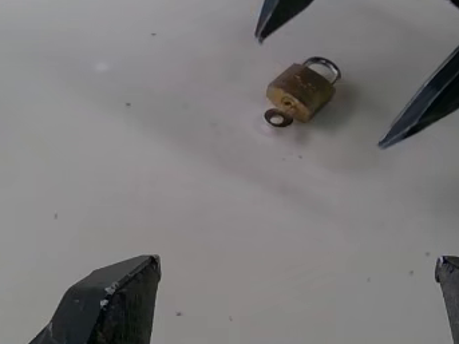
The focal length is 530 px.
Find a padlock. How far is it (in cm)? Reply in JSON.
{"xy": [304, 91], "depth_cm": 23.7}
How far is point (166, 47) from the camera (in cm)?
25.5
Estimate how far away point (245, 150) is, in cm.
22.9
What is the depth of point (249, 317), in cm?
18.2
